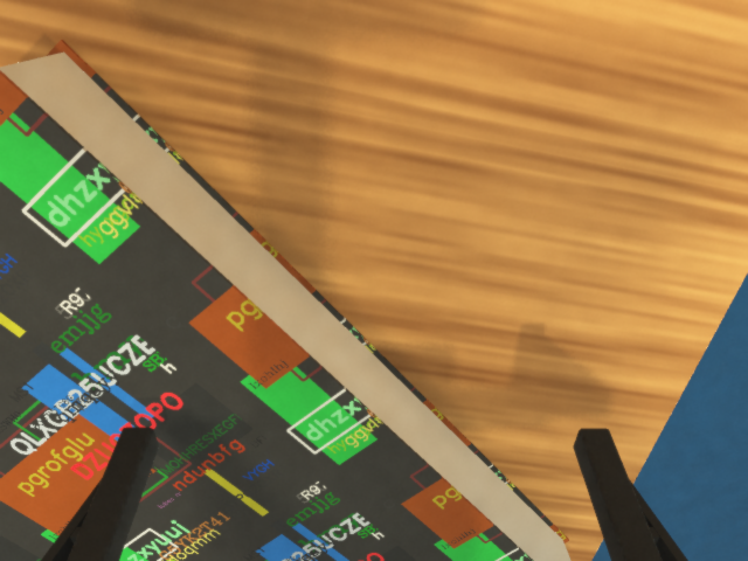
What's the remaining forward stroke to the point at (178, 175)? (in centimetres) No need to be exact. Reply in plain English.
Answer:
Moving straight along its axis, the tool tip reaches the level of the point at (178, 175) after 4 centimetres.
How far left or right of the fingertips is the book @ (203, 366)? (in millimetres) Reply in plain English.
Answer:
The arm's lateral step to align the jaws with the book @ (203, 366) is 36 millimetres to the left.
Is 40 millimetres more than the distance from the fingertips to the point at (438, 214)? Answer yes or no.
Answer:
No
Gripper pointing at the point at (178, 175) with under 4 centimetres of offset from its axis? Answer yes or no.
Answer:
No
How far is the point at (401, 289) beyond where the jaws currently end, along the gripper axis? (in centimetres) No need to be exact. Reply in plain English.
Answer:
Measured along the approach axis, the fingertips are short of the point at (401, 289) by 5 centimetres.
